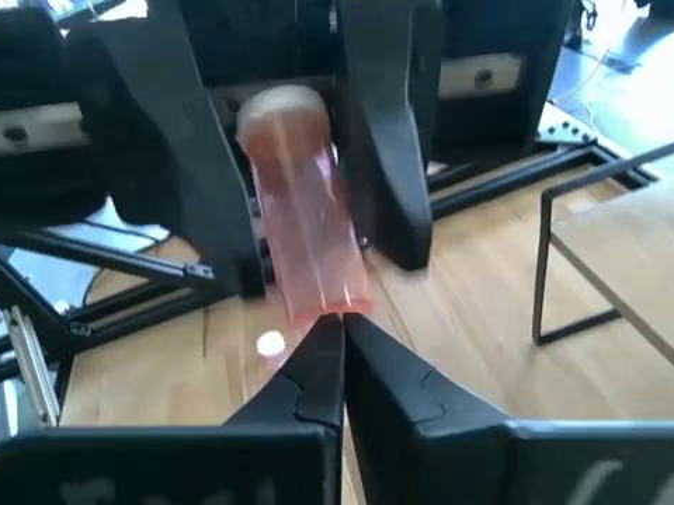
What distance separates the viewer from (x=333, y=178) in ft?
0.387

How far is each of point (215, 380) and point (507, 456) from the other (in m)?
0.502

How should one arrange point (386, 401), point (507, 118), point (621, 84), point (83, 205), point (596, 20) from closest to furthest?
1. point (386, 401)
2. point (83, 205)
3. point (507, 118)
4. point (621, 84)
5. point (596, 20)

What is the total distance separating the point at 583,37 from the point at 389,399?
124.31 inches

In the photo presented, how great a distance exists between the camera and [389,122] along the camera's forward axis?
10.2cm

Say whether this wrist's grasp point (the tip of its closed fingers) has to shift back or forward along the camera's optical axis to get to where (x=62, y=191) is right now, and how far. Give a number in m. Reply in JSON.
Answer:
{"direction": "forward", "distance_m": 0.020}

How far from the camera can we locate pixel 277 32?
0.118m

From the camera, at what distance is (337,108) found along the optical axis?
0.114m

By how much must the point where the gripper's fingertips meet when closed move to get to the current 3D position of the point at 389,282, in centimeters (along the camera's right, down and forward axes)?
(5.8, 1.7, 43.4)

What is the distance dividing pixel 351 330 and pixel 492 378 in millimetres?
376

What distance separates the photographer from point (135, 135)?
0.117 m

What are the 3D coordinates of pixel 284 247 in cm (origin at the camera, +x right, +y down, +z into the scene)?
(-1.3, -0.1, 11.2)

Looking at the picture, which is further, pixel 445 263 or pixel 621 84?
pixel 621 84

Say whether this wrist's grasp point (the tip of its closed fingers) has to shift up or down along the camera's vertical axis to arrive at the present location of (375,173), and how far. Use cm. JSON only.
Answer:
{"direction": "up", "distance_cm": 3.6}

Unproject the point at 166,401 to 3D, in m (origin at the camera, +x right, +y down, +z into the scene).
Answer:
(-0.191, 0.167, 0.495)

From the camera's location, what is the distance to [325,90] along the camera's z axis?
124mm

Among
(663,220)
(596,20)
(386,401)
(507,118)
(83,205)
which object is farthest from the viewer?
(596,20)

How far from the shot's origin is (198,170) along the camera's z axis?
0.320 ft

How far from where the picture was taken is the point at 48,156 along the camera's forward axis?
0.405 ft

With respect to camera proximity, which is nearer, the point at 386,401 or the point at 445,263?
the point at 386,401

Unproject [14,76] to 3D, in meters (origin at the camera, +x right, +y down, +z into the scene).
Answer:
(-0.083, -0.045, 0.110)

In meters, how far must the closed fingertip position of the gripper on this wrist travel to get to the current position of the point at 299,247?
0.023

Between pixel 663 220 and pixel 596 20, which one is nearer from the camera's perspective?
pixel 663 220

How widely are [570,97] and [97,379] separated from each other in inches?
93.50

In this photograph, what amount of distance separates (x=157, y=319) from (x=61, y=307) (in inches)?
5.16

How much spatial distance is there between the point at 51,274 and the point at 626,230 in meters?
0.629

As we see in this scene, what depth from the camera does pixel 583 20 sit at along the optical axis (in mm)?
2716
